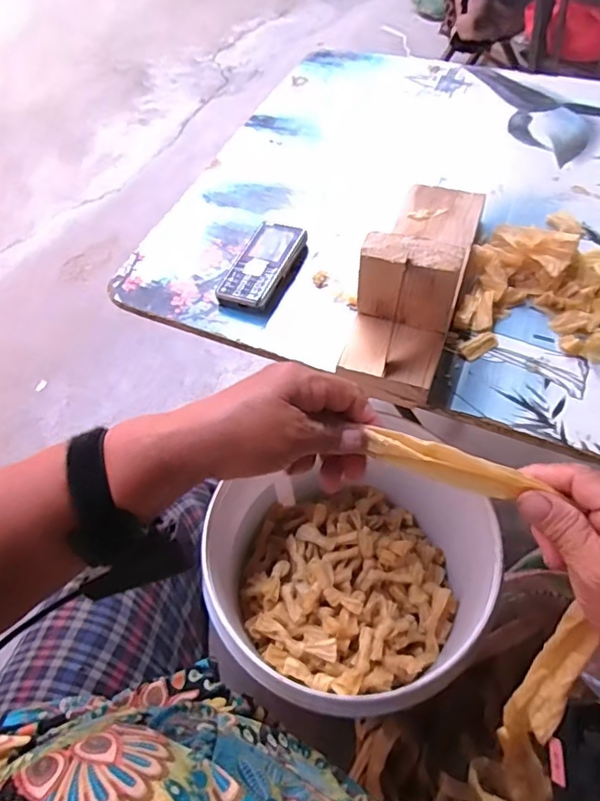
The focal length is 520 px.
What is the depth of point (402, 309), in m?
0.45
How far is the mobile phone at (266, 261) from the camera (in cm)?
57.1
